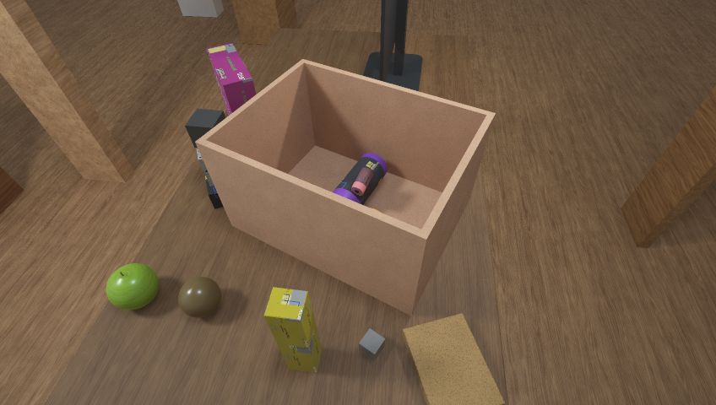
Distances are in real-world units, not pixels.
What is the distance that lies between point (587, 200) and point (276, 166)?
1585 mm

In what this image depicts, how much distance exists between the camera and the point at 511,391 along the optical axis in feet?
4.085

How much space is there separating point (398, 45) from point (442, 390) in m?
0.872

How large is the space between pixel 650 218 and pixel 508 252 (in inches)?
22.39

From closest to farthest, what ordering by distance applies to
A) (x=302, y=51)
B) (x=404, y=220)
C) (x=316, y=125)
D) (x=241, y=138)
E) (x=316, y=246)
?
(x=316, y=246) < (x=241, y=138) < (x=404, y=220) < (x=316, y=125) < (x=302, y=51)

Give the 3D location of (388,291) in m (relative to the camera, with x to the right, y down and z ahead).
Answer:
(0.050, 0.146, 0.620)

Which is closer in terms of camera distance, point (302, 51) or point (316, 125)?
point (316, 125)

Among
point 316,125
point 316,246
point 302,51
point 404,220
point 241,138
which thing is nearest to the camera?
point 316,246

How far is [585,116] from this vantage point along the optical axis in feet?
7.239

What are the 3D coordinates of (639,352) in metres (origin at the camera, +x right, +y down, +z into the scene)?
(0.980, 0.522, 1.319)

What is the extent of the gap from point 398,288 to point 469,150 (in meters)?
0.241

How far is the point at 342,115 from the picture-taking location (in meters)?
0.814

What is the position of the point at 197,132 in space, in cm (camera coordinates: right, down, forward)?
(-30.3, -13.4, 71.8)

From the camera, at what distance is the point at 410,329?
0.601 meters

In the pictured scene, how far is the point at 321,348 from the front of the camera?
1.954 ft

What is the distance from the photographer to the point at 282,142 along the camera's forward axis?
0.803m

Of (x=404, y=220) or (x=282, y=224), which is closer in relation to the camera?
(x=282, y=224)

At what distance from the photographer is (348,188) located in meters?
0.744

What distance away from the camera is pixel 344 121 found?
2.707 ft

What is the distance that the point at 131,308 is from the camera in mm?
626

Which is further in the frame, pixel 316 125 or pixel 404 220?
pixel 316 125

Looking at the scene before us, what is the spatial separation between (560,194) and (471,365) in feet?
4.947

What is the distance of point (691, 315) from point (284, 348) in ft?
5.312
